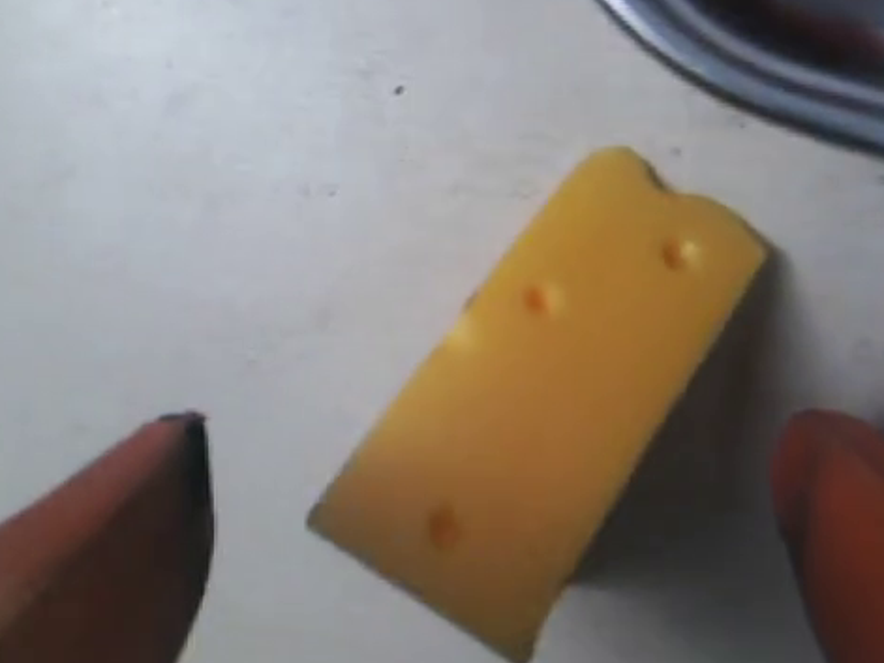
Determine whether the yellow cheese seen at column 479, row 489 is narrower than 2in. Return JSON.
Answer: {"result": true}
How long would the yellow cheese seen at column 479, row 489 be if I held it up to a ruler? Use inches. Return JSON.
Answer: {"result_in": 2.7}
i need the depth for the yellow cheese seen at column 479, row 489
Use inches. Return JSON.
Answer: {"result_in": 4.7}
